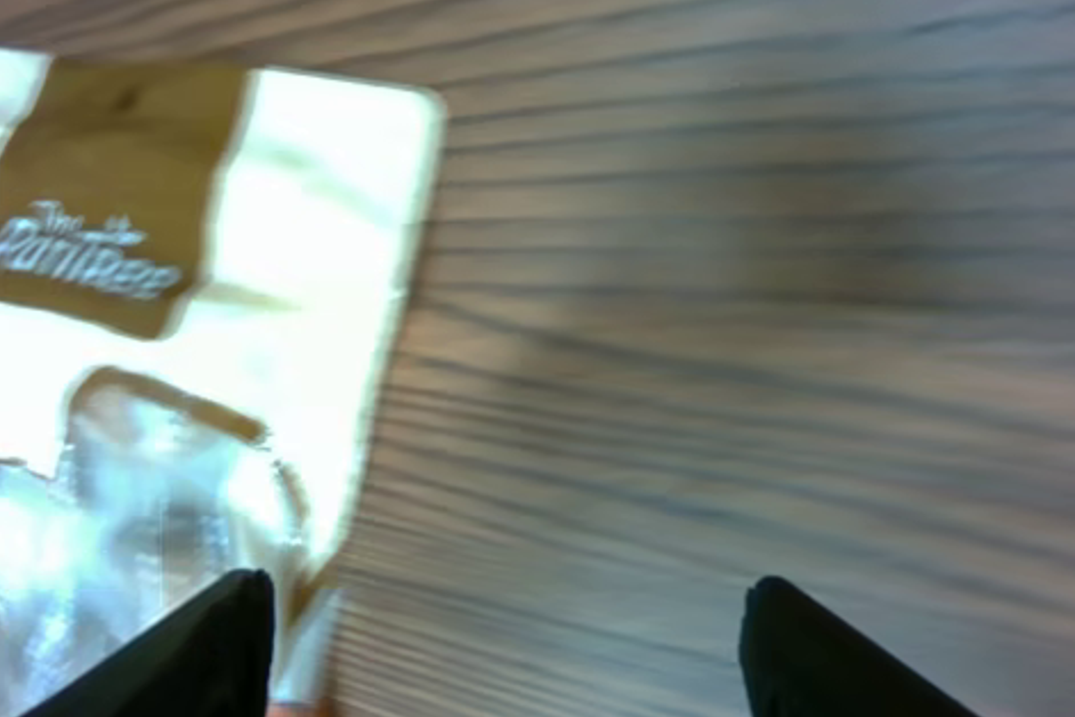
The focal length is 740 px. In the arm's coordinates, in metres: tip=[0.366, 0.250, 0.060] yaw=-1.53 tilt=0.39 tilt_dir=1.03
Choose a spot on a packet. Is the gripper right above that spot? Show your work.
Packet: pixel (163, 208)
Spot straight below the gripper: (620, 439)
Gap right in the picture ≈ -0.102 m
Gap up in the picture ≈ 0.047 m
Picture right, in the arm's axes = (cos(yaw), sin(yaw)) = (cos(-1.53), sin(-1.53)) = (0.041, -0.999)
Picture up, in the arm's axes = (-sin(yaw), cos(yaw)) = (0.999, 0.041)
Move = gap right * picture right + gap up * picture up = -0.102 * (0.041, -0.999) + 0.047 * (0.999, 0.041) = (0.043, 0.104) m
Target = tip + move = (0.366, 0.250) + (0.043, 0.104) = (0.409, 0.354) m
Length of the move = sqrt(0.043^2 + 0.104^2) = 0.113 m
Lined up (within 0.02 m)? 0.113 >= 0.02, so no
